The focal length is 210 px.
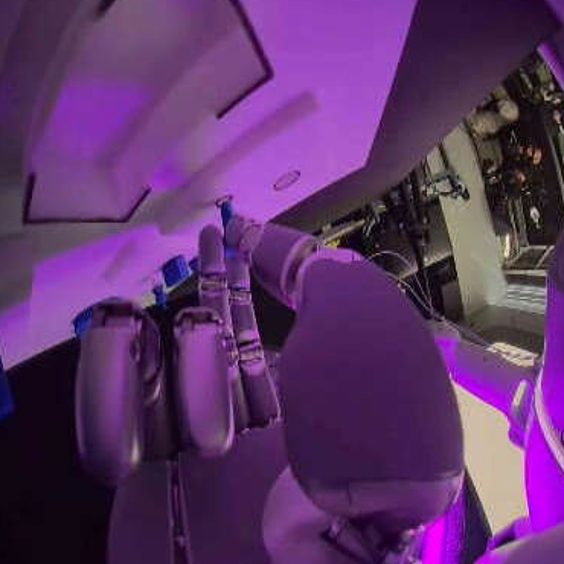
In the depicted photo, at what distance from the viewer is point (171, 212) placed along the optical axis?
0.113 m

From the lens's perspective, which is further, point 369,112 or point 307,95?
point 369,112

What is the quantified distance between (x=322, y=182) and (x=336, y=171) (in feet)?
0.062

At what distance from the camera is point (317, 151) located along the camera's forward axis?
0.144 m

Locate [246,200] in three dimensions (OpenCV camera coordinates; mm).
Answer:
(-28, -52, 156)

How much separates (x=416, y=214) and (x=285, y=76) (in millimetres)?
617

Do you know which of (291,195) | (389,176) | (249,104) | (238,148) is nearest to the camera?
(249,104)

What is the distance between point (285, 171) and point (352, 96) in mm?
67

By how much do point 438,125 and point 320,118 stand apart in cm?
20.3

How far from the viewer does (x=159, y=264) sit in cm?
16.7

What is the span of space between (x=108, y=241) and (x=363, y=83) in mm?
159

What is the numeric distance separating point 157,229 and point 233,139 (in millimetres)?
72

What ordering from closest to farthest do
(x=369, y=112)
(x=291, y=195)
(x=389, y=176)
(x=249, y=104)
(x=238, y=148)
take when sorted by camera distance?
(x=249, y=104), (x=238, y=148), (x=369, y=112), (x=291, y=195), (x=389, y=176)

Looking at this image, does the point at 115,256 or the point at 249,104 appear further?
the point at 115,256

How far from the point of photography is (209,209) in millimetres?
136

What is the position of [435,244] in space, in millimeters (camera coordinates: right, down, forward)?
(1137, -246, 1275)

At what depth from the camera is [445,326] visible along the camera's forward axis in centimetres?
39.7

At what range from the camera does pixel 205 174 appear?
0.099 meters

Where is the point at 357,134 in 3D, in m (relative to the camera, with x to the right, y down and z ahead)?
(0.060, -0.096, 0.144)

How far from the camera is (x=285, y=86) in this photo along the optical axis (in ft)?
0.241

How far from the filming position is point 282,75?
0.068 m

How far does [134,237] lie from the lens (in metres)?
0.111

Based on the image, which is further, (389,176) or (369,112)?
(389,176)
